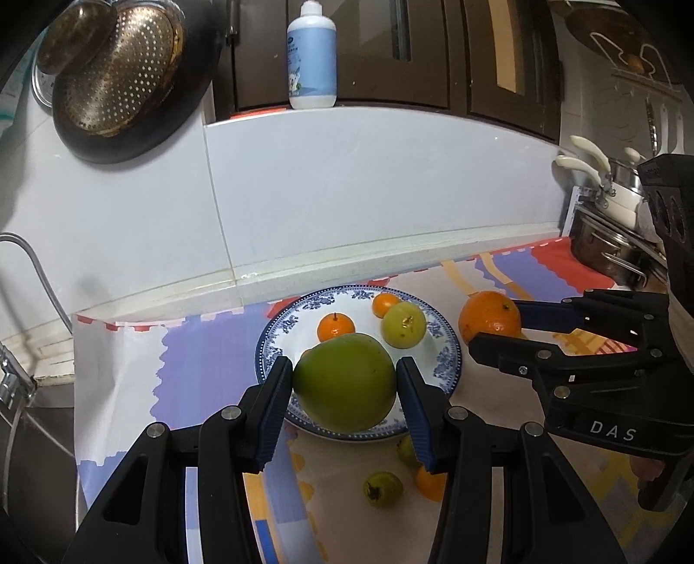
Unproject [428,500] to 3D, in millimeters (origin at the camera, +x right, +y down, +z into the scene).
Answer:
(66, 160, 154)

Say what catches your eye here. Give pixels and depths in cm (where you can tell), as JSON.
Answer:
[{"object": "large green fruit", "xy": [347, 382], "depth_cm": 10.0}, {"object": "blue-and-white bottle", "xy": [311, 57]}, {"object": "pale tiled wall", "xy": [369, 182], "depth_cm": 32.5}]

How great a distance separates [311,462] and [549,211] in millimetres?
675

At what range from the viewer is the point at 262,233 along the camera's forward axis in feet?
1.051

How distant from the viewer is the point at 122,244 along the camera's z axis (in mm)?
254

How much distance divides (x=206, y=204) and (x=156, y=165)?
84 millimetres

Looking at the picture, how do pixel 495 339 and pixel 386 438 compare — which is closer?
pixel 495 339

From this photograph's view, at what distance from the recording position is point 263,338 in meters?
0.292

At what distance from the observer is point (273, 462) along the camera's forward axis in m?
0.188

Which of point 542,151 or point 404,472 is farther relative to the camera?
point 542,151

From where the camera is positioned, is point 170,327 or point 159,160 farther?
point 170,327

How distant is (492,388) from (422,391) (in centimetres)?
20.0

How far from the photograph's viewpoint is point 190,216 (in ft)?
0.901

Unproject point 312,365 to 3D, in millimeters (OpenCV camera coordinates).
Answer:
(-13, 29, 107)

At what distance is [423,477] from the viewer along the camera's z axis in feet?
0.506

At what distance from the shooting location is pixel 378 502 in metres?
0.145

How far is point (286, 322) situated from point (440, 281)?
0.233m

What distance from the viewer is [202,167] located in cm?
24.8
